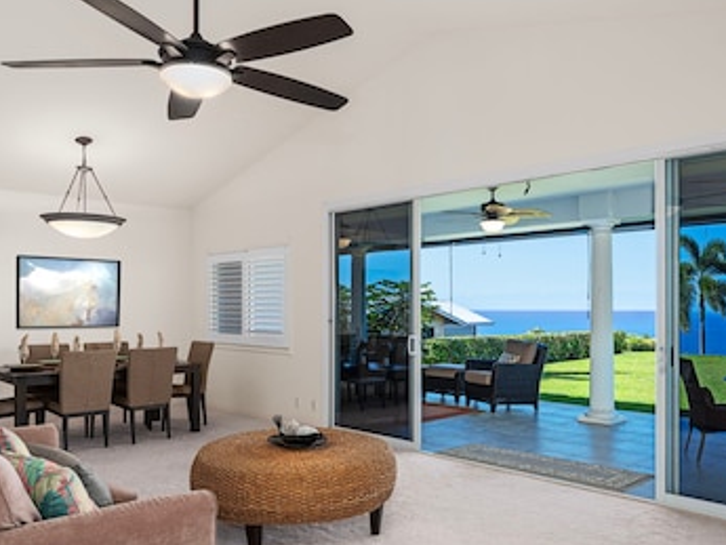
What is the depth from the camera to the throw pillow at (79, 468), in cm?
235.2
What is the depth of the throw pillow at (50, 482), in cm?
208.2
